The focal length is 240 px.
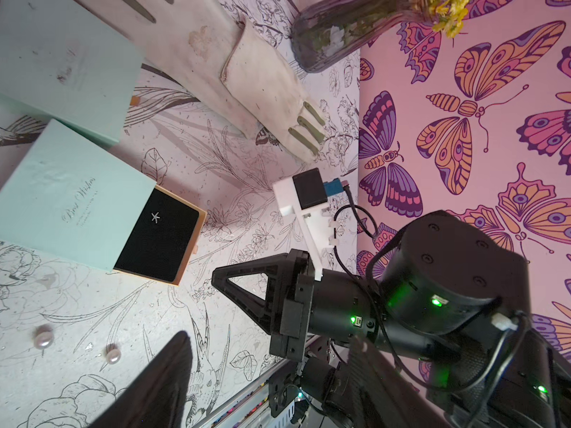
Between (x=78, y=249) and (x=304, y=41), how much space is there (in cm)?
44.2

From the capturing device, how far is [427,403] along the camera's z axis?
6.5 centimetres

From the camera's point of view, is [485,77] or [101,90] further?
[485,77]

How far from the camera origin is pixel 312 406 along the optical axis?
20.57 inches

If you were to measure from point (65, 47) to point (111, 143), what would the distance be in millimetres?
73

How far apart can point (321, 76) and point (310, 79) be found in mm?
48

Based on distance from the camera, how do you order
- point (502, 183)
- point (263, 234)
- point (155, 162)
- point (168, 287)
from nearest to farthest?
1. point (155, 162)
2. point (168, 287)
3. point (263, 234)
4. point (502, 183)

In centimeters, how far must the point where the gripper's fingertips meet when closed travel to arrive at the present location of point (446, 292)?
12.0

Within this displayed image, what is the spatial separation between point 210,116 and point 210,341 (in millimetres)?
299

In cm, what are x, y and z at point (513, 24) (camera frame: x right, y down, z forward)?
(45.0, -35.2, 50.0)

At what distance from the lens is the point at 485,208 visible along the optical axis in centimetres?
54.4

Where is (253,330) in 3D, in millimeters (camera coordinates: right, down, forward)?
(-55, 184, 405)

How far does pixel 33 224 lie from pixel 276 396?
440 millimetres

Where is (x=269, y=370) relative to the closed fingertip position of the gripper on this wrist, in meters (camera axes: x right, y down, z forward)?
(-0.025, 0.217, 0.345)

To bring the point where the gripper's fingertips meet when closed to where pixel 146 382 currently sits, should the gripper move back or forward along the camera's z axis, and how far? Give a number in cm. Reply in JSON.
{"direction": "back", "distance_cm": 2.9}

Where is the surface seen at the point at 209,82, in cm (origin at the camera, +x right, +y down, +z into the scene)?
(-10.0, -16.0, 30.4)

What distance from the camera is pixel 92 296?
0.764 feet

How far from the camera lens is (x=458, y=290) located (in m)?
0.155

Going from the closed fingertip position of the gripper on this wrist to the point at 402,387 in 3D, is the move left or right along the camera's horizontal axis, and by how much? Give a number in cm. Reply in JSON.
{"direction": "right", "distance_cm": 3.8}

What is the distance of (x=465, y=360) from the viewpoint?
0.182 metres

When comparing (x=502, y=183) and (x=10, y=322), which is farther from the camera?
(x=502, y=183)

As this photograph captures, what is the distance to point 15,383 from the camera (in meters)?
0.194

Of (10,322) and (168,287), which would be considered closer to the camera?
(10,322)

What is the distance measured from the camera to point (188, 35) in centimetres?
28.4

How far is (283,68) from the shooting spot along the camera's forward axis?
0.407m

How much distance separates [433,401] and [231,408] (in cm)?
30.8

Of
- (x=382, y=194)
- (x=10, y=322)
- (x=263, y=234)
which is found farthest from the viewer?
(x=382, y=194)
